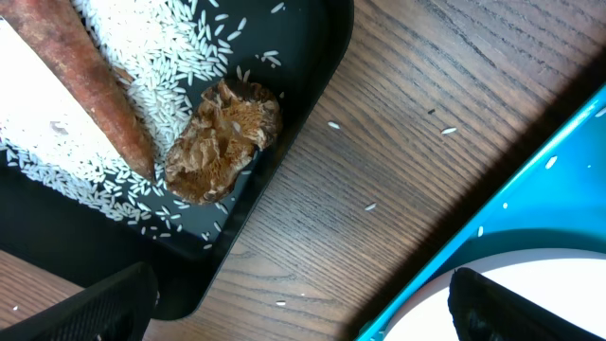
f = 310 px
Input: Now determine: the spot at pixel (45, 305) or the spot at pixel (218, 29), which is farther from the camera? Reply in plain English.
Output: The spot at pixel (45, 305) is more distant.
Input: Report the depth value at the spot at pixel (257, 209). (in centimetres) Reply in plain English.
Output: Maybe 17.9cm.
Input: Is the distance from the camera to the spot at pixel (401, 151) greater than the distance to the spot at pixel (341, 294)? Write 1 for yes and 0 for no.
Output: 0
